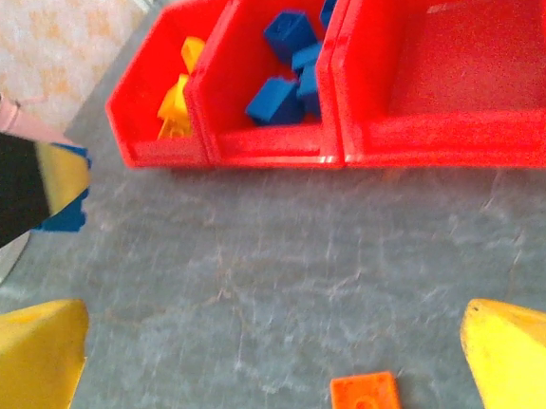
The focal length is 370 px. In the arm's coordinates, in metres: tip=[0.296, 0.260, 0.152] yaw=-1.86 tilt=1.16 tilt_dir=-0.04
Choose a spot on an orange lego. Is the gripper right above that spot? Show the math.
Orange lego: pixel (365, 393)
Spot straight below the gripper: (410, 385)
Offset right in the image ~ -0.021 m
Offset up in the image ~ -0.003 m
Image right, in the arm's axes = (cos(yaw), sin(yaw)) = (cos(-1.86), sin(-1.86)) = (-0.285, -0.958)
Image up, in the arm's axes = (-sin(yaw), cos(yaw)) = (0.958, -0.285)
Move = offset right * image right + offset up * image up = -0.021 * (-0.285, -0.958) + (-0.003) * (0.958, -0.285) = (0.003, 0.021) m
Target = tip + move = (0.296, 0.260) + (0.003, 0.021) = (0.299, 0.281) m
Length of the move = sqrt(0.003**2 + 0.021**2) = 0.021 m
Lined up (within 0.02 m)? 0.021 >= 0.02, so no
